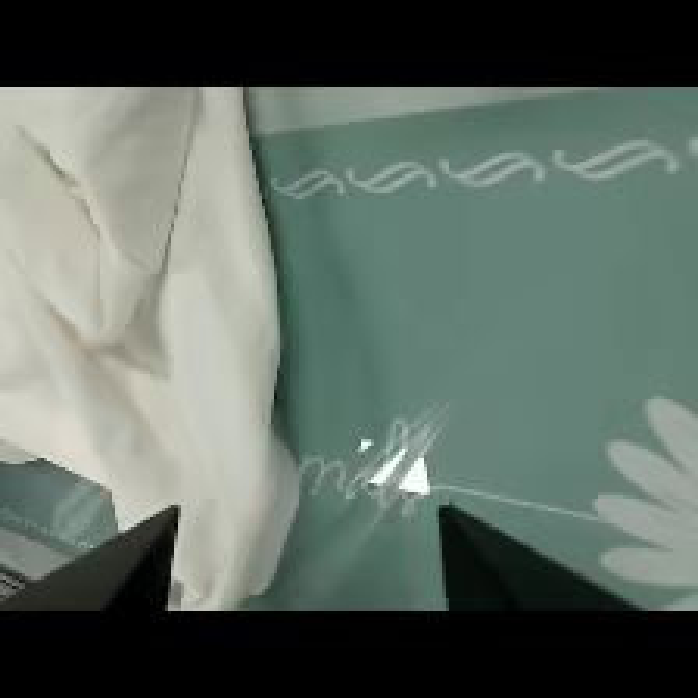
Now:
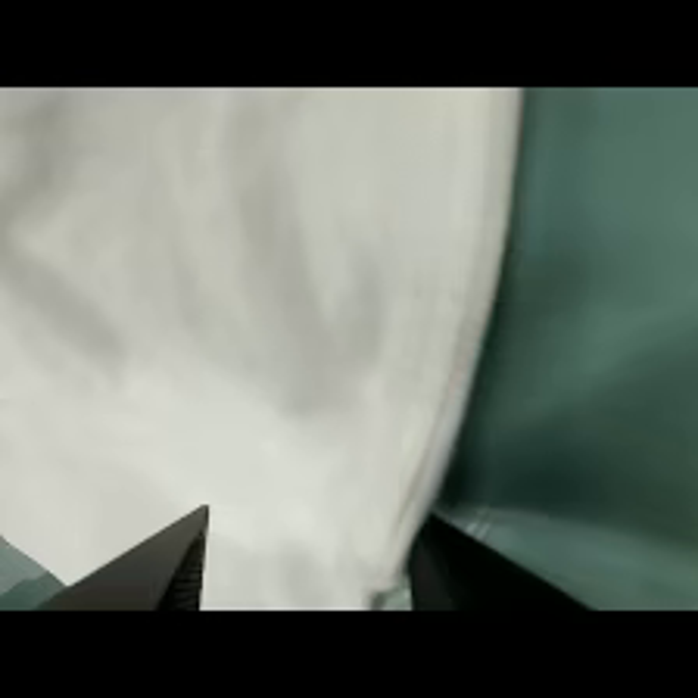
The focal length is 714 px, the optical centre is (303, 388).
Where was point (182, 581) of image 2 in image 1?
on the gripper
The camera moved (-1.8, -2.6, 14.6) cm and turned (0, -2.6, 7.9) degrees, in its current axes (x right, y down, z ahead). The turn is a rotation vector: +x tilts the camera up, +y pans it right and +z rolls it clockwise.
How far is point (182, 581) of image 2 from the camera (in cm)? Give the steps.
In image 1: it moves with the camera, so can't triangulate
Estimated depth ≈ 16.4 cm
